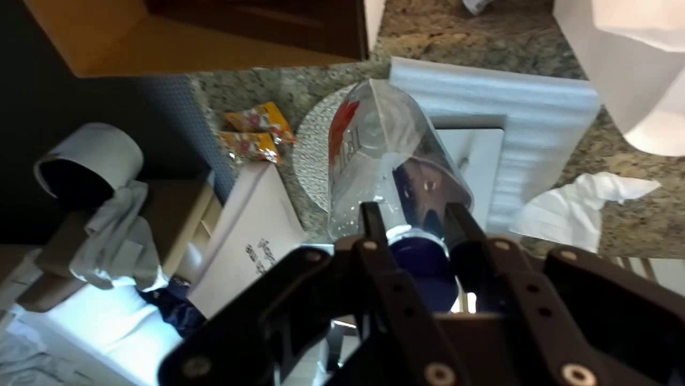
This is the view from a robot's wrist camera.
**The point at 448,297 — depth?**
14.5 centimetres from the camera.

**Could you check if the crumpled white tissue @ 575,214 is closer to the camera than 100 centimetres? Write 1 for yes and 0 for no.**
1

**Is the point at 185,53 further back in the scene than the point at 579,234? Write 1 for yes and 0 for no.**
0

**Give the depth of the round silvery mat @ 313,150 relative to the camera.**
About 74.0 centimetres.

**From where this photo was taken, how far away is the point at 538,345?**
Estimated at 7.7 centimetres.

